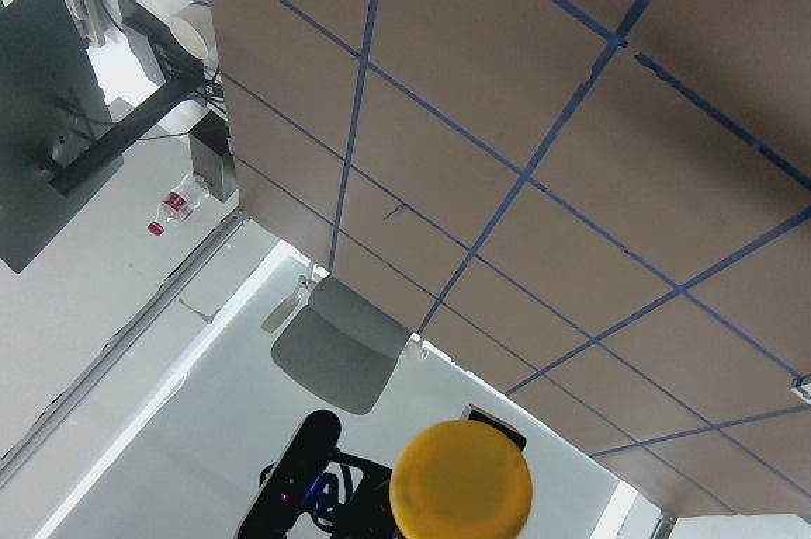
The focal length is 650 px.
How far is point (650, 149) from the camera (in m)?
0.654
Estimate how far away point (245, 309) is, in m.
2.430
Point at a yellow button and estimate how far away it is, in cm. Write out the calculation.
Location: (460, 480)
Edges: (398, 461), (525, 524)
Span in the image = √((525 - 398)² + (524 - 461)²) = 142 px
Actual span ≈ 4.1 cm
Distance = focal length · actual span / span in the image = 650 · 4.1 / 142 = 18.8 cm
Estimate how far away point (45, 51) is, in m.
0.969
